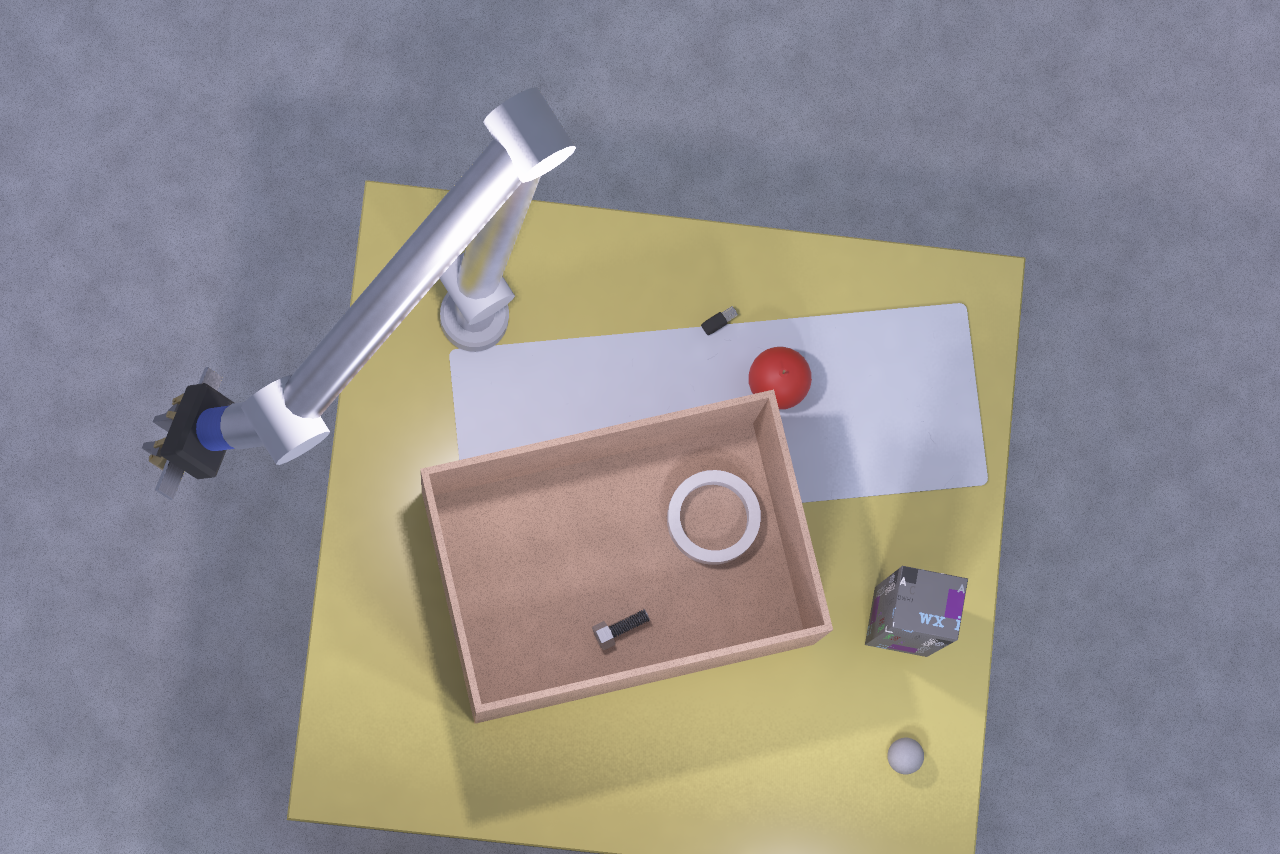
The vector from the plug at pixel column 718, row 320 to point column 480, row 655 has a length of 1.5ft.
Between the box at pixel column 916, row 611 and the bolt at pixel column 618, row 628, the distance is 1.1ft.
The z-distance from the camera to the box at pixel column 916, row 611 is 10.2ft.
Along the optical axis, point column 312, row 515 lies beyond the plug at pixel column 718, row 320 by 2.9ft.
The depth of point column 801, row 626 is 10.8ft.
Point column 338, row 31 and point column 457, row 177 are 0.9ft apart.
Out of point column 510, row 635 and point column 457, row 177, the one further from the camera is point column 457, row 177.
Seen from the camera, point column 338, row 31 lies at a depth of 14.3ft.
